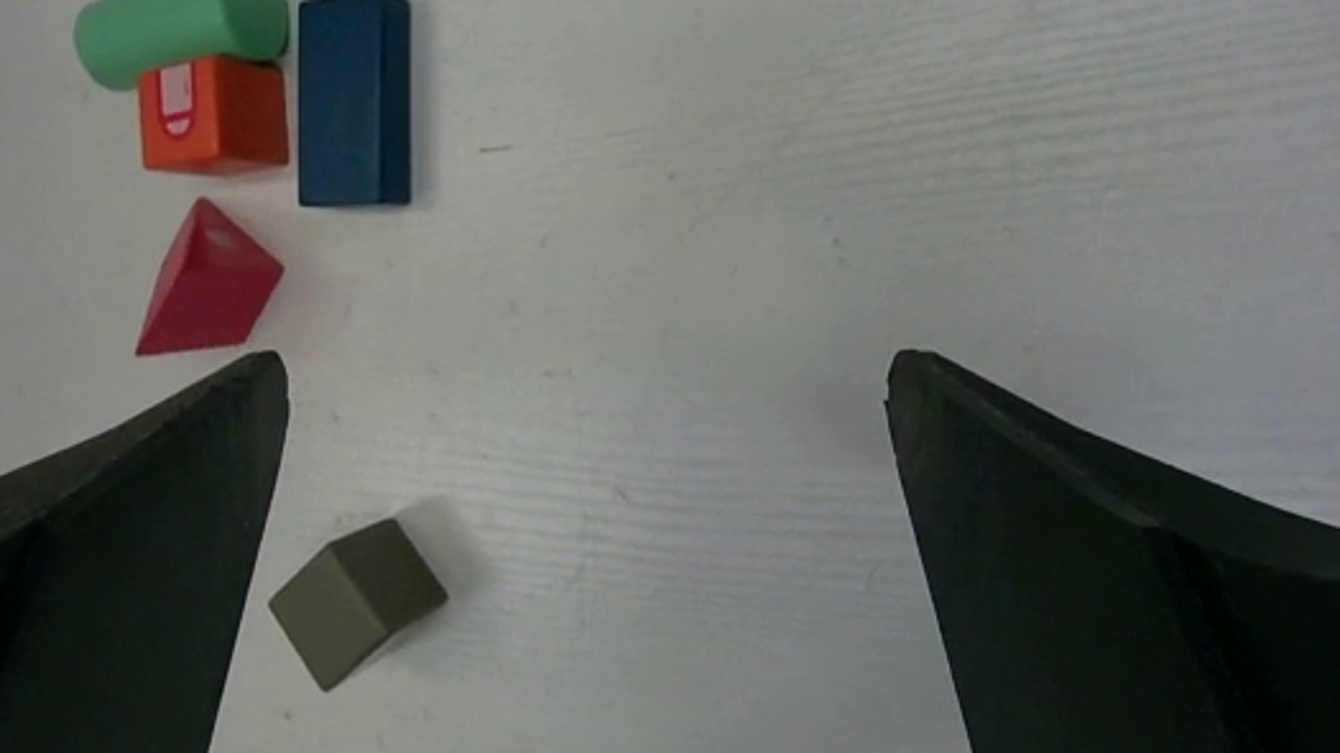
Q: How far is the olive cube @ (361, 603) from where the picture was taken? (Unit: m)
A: I'd say 0.254 metres.
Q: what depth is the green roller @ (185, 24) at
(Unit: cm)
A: Depth: 28.0 centimetres.
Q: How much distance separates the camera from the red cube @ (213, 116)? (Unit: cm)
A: The red cube @ (213, 116) sits about 27.5 centimetres away.
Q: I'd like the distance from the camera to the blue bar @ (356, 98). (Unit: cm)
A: Roughly 27.5 centimetres.
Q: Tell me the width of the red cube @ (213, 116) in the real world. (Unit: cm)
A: Maybe 4.0 centimetres.
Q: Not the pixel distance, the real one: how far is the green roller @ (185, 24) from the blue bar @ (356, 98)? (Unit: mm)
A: Around 54 millimetres.
